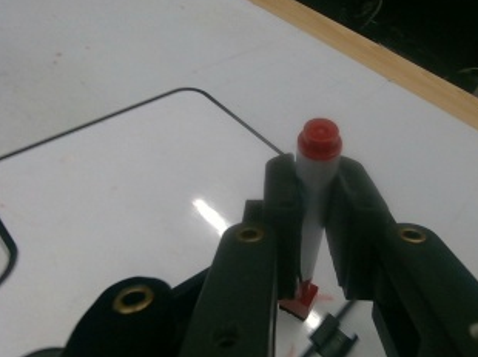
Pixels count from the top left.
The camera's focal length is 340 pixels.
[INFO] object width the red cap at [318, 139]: 1.1 centimetres.
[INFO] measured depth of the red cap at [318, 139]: 8.5 centimetres.
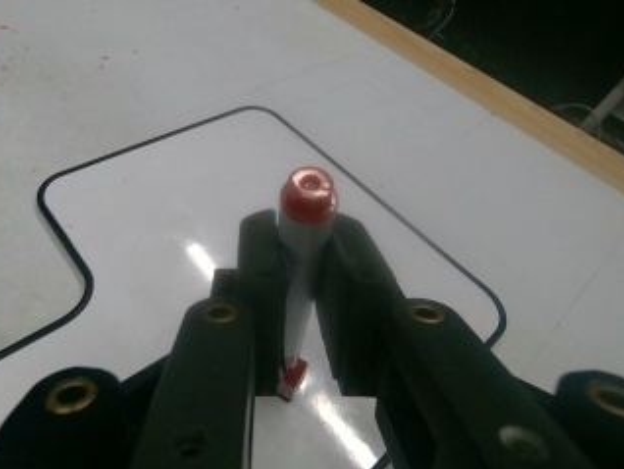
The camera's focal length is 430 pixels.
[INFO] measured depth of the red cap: 8.5 centimetres.
